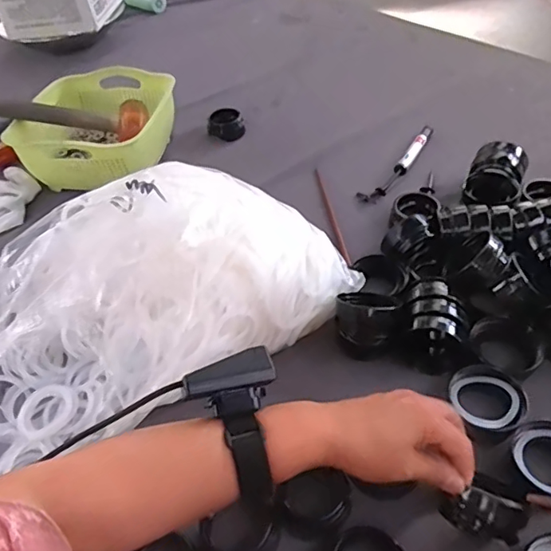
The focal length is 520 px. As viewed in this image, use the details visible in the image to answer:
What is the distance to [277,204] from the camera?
0.548m

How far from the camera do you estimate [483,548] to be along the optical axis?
435mm

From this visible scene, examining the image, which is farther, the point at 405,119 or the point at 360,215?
the point at 405,119

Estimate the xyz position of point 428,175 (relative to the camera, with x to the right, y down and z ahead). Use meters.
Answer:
(0.226, -0.149, 0.776)

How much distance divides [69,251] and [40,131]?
47.2 cm

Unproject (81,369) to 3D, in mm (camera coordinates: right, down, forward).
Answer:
(-215, 103, 571)

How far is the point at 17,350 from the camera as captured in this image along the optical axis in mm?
566

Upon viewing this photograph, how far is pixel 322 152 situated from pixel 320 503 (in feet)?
1.791

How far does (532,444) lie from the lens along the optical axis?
0.479 meters

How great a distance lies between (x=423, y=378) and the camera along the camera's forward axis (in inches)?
21.44

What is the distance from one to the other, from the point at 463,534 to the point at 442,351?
0.571 ft

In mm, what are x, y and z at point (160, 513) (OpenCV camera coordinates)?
(-77, 159, 352)

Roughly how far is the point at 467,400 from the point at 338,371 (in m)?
0.129

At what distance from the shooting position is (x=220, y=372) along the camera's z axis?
39.1 centimetres

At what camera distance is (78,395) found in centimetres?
54.2

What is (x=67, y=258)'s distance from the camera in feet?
1.529

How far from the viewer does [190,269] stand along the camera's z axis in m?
0.449

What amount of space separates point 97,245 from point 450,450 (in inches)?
13.26

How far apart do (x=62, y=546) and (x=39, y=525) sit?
2.2cm

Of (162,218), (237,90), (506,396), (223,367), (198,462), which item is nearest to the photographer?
(198,462)

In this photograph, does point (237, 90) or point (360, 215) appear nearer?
point (360, 215)

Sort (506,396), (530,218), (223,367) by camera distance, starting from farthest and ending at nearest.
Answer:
(530,218), (506,396), (223,367)

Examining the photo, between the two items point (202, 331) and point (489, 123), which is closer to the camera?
point (202, 331)
